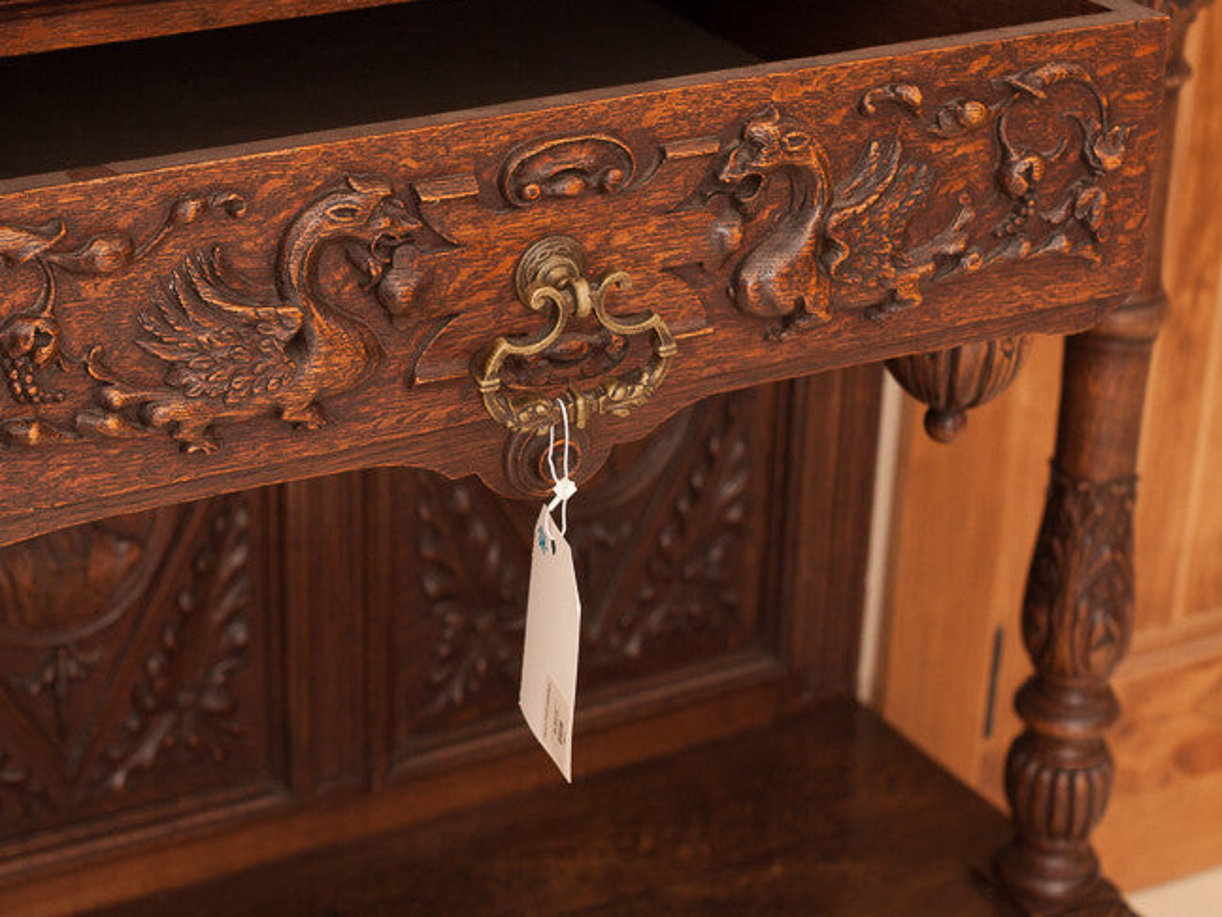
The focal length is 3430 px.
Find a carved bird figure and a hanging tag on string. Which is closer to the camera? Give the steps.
Carved bird figure: at (261, 329), depth ≈ 122.7 cm
Hanging tag on string: at (551, 616), depth ≈ 135.9 cm
Compare the depths: 122.7 < 135.9
Answer: carved bird figure
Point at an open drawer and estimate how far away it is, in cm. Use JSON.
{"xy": [430, 233], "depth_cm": 123.9}
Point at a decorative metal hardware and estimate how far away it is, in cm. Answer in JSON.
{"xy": [568, 302], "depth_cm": 127.0}
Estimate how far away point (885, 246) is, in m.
1.323
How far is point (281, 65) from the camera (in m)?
1.442
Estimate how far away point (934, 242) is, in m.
1.332
